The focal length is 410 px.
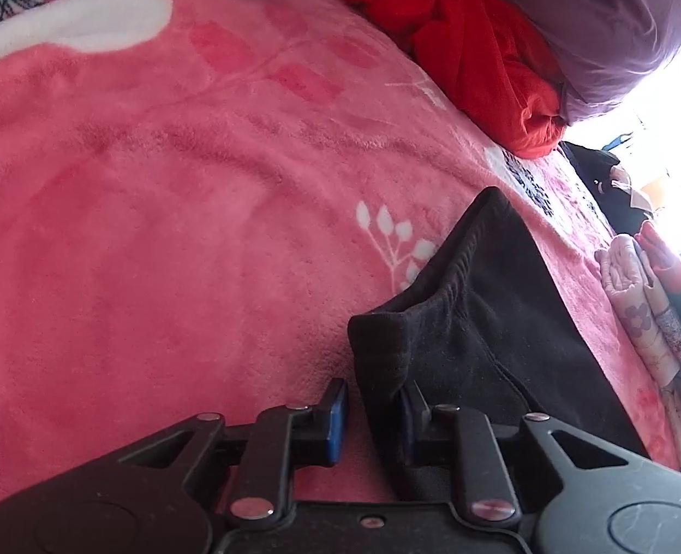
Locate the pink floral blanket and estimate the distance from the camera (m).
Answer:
[152,215], 0.131 m

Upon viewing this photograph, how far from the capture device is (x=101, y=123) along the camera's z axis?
0.423ft

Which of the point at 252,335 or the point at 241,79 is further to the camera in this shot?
the point at 241,79

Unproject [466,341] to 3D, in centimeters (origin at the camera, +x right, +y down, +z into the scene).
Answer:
(6.3, 3.3, 19.7)

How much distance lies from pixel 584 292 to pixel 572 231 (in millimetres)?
154

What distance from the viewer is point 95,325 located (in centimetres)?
10.3

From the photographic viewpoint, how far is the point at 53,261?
0.10m

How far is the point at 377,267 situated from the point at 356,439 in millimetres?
87

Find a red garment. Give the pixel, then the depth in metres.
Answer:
[470,52], 0.386 metres

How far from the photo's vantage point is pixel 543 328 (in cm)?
26.0

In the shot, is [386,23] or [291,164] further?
[386,23]

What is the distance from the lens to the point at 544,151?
544mm

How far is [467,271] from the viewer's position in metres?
0.23

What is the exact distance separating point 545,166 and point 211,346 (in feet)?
2.18

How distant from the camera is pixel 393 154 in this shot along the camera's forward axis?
259 millimetres

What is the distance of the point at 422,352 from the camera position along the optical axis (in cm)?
17.1

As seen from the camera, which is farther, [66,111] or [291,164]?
[291,164]

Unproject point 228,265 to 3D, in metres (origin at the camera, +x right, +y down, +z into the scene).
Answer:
(-0.040, -0.004, 0.144)

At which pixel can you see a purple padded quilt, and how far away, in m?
(589, 8), 0.338 m

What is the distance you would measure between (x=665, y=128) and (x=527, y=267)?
3383 mm
